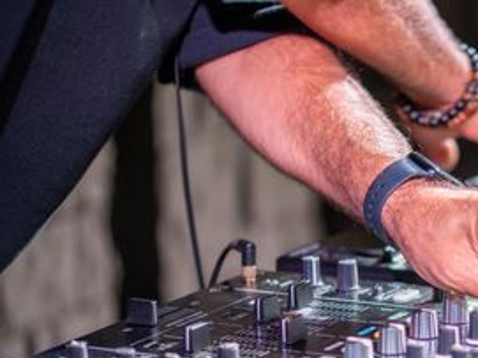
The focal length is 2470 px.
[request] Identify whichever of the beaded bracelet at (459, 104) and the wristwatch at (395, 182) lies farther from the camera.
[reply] beaded bracelet
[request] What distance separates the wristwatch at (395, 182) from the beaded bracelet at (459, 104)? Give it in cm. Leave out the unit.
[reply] 35
